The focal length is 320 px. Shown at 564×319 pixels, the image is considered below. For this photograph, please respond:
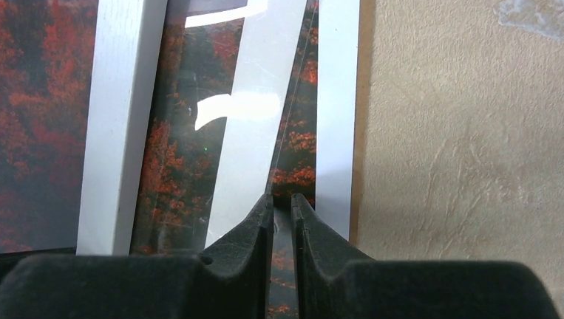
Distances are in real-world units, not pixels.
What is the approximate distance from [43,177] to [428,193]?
0.185 meters

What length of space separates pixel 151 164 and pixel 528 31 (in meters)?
0.161

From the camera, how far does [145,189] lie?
6.21 inches

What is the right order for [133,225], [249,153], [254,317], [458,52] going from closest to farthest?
[254,317], [458,52], [249,153], [133,225]

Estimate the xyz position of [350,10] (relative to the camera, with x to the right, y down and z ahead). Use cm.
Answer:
(2.5, -5.5, 12.0)

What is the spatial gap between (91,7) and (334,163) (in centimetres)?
12.2

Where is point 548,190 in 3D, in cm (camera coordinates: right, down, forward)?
(10.4, 1.2, 12.2)

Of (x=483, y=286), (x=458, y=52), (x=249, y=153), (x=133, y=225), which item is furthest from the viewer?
(x=133, y=225)

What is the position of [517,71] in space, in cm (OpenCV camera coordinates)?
(8.5, -3.2, 11.4)

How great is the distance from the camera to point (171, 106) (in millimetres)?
143

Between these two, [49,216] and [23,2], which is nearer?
[23,2]

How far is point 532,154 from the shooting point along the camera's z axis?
0.393 feet

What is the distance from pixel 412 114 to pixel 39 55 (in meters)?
0.165

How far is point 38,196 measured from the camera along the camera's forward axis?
0.167 meters

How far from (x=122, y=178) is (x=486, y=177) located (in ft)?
0.512

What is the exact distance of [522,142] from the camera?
120 mm

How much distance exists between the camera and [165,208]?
0.519 ft

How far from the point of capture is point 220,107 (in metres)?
0.138

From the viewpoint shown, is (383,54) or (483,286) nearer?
(483,286)

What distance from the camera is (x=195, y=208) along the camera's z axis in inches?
6.09

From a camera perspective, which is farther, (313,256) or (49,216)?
(49,216)

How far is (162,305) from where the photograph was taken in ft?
0.103

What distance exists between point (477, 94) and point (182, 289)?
0.408 ft
